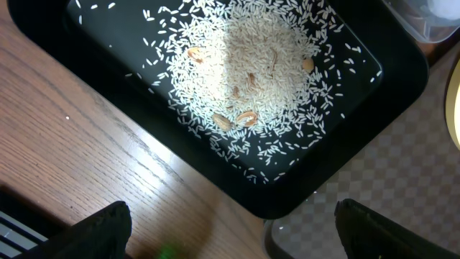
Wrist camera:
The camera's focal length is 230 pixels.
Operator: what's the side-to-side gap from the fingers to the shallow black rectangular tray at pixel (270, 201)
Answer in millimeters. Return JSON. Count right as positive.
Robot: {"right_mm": 39}
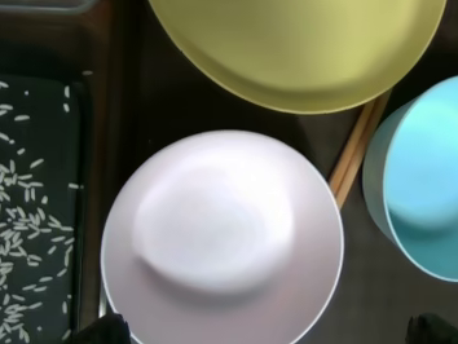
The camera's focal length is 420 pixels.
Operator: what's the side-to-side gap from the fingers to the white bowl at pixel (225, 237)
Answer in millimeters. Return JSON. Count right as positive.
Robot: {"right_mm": -24}
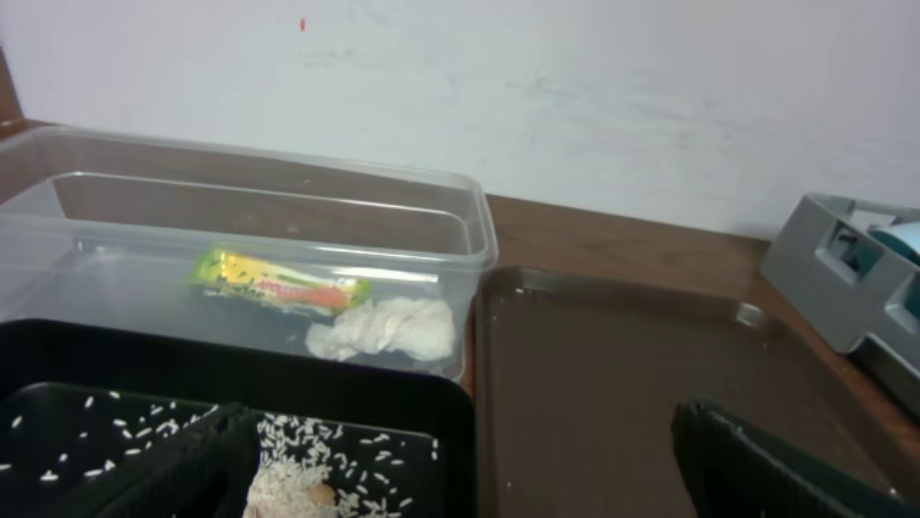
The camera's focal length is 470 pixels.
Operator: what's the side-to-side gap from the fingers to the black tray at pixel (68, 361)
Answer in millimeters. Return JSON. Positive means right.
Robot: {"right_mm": -229}
